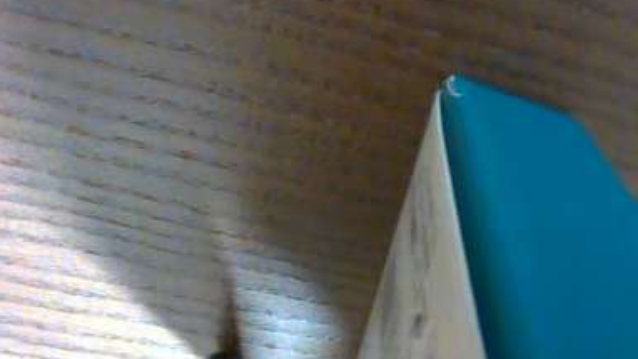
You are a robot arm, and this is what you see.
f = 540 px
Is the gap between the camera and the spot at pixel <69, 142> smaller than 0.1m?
yes
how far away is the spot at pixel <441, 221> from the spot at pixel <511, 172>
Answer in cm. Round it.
Roughly 1cm.
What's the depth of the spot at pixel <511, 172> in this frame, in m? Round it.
I'd estimate 0.06m.
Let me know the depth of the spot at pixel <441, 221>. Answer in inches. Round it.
Depth: 2in.
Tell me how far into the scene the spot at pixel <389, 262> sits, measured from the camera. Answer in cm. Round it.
Maybe 8cm.
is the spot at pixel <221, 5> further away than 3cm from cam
yes
